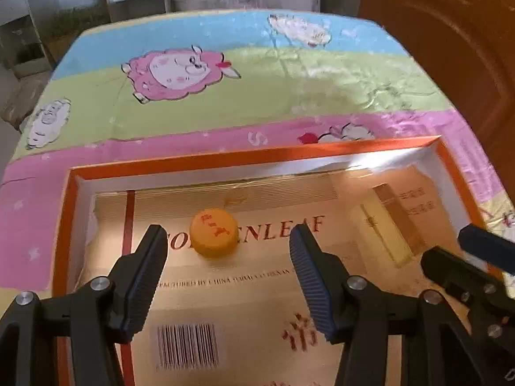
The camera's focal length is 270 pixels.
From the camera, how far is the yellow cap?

0.159 metres.

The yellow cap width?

0.029 metres.

